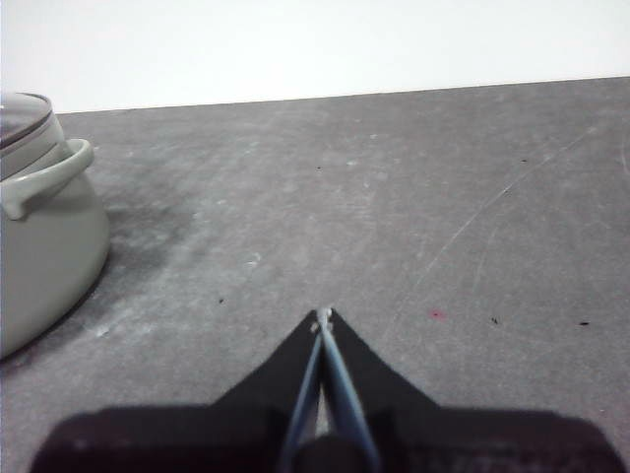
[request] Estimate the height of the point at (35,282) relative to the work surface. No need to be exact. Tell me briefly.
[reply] It's 53 mm up.
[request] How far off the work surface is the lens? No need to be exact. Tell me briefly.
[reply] The camera is at 216 mm.
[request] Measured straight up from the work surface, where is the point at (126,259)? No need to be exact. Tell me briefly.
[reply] It's 0 mm up.
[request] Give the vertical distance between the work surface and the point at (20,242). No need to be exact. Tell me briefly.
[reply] It's 82 mm up.
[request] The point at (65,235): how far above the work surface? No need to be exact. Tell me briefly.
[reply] Its height is 68 mm.
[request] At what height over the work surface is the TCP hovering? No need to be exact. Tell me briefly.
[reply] The tips are 122 mm up.
